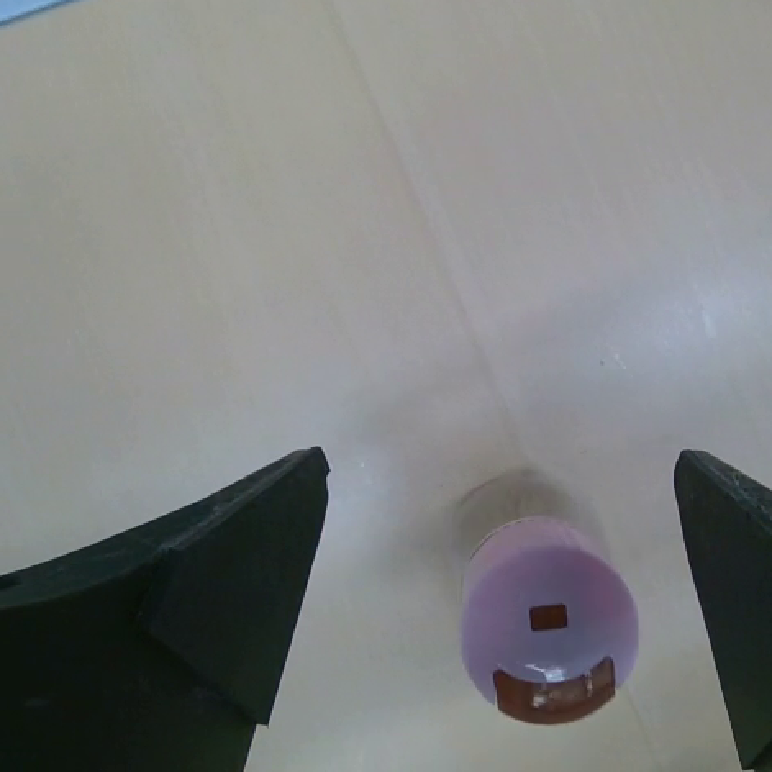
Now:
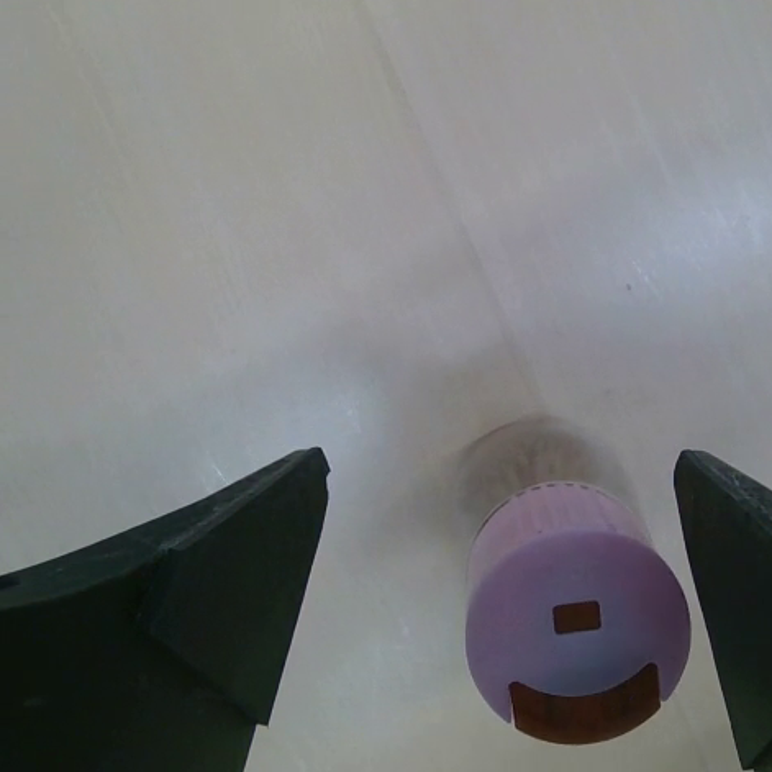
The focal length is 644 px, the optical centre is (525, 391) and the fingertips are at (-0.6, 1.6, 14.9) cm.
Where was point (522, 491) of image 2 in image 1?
[508, 524]
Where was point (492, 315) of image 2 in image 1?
[487, 386]
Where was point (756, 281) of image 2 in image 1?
[712, 362]
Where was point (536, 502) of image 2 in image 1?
[519, 529]
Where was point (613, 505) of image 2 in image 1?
[583, 536]
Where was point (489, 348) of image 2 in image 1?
[484, 413]
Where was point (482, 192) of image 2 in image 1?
[484, 288]
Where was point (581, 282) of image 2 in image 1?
[562, 358]
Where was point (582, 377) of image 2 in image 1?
[562, 437]
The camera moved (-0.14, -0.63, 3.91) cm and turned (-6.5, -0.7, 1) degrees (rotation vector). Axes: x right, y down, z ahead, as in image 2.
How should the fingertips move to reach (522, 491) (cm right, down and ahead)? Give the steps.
Same point in image 1: (508, 524)
Lens distortion: small
With the camera's turn undone = (508, 524) rotated by (6.5, 0.7, -1) degrees = (518, 449)
Parallax in y = 449 - 491 = -42 px
Pixels from centre = 449 - 391 = 58 px
Depth = (focal length * move down - pixels from centre * move ahead) / parallax = (644 * (-0.63) - 58 * 3.91) / (-42) = (-405.72 - 226.78) / (-42) = -632.5 / (-42) = 15.1 cm
Right of the camera = (x - centre x) * depth / focal length = (522 - 525) * 15.1 / 644 = -0.1 cm
Down from the camera = (y - centre y) * depth / focal length = (491 - 391) * 15.1 / 644 = 2.3 cm
Offset = (right, down, depth) - fingertips = (-0.1, 2.3, 15.1) - (-0.6, 1.6, 14.9) = (0.5, 0.7, 0.2) cm
Is that point where the fingertips would close? yes
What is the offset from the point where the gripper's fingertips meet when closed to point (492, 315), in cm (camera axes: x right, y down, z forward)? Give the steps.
Same point in image 1: (487, 386)
Lens distortion: small
With the camera's turn undone = (487, 386) rotated by (6.5, 0.7, -1) degrees = (494, 313)
Parallax in x = 494 - 492 = 2 px, too small to triangulate
Depth by eye ~ 22.1 cm
Right of the camera = (x - centre x) * depth / focal length = (492 - 525) * 22.1 / 644 = -1.1 cm
Down from the camera = (y - centre y) * depth / focal length = (315 - 391) * 22.1 / 644 = -2.6 cm
Offset = (right, down, depth) - fingertips = (-1.1, -2.6, 22.1) - (-0.6, 1.6, 14.9) = (-0.5, -4.2, 7.2) cm
Is that point where the fingertips would close? no
